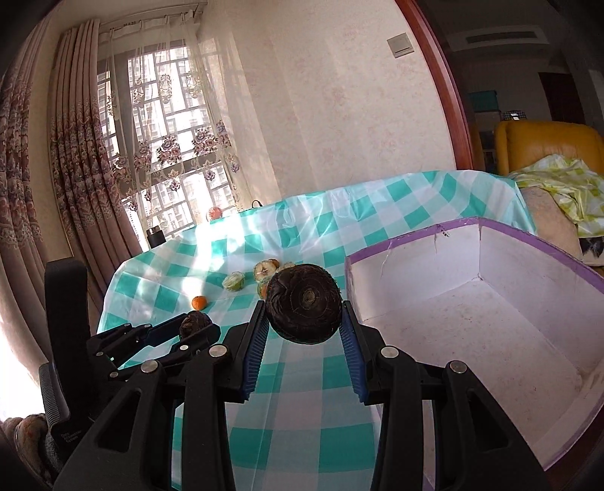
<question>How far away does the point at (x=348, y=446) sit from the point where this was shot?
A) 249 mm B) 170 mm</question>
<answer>B)</answer>
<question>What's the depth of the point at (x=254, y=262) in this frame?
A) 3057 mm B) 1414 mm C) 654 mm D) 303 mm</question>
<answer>C)</answer>
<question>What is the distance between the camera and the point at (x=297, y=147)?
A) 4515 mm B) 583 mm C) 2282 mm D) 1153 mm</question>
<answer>D)</answer>
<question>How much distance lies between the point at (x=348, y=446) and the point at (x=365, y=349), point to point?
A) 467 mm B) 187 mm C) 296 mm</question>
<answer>B)</answer>
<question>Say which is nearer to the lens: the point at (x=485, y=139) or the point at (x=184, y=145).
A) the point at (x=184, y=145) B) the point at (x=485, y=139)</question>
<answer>A)</answer>
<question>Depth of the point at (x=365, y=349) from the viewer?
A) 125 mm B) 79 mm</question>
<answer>B)</answer>
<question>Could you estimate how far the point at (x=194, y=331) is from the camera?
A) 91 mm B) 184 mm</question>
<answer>B)</answer>
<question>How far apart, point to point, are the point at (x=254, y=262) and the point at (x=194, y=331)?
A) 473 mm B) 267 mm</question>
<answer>A)</answer>
